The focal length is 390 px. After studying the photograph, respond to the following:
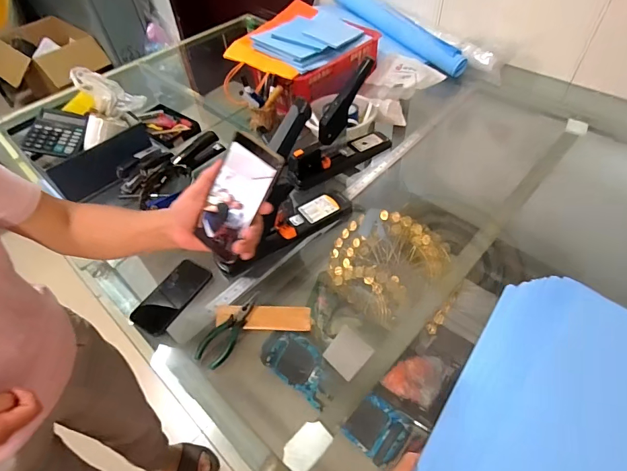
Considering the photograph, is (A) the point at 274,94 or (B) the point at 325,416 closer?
(B) the point at 325,416

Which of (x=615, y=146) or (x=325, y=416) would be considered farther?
(x=615, y=146)

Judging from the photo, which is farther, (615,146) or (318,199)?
(615,146)

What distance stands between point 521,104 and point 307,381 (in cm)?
130.2

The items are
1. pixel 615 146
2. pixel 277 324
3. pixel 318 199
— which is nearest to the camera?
pixel 277 324

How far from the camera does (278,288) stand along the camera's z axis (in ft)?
5.565

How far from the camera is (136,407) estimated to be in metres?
1.043

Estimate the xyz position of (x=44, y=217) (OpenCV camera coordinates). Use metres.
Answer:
(-0.437, -0.029, 0.627)

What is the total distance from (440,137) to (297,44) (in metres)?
0.893

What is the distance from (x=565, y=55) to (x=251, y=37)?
3.152ft

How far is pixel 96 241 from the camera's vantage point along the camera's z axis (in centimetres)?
64.7

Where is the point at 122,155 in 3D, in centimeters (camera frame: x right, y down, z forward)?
(-49.3, -20.7, 99.6)

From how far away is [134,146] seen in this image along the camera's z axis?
1015mm

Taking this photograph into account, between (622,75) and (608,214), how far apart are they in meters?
0.583

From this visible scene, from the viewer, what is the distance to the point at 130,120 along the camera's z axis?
111.0 centimetres

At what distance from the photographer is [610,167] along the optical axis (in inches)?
58.24

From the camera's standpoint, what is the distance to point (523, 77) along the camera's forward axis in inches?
52.52

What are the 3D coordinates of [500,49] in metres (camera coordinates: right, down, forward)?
(0.650, -0.645, 1.340)

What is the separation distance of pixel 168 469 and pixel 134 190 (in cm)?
96.7

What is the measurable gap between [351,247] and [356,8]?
3.079ft

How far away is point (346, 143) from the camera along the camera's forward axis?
1.031 m

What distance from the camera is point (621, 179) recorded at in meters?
1.465

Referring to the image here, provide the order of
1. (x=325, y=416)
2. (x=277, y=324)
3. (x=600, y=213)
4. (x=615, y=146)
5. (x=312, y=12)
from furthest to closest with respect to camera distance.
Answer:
(x=600, y=213) > (x=615, y=146) > (x=312, y=12) > (x=277, y=324) > (x=325, y=416)
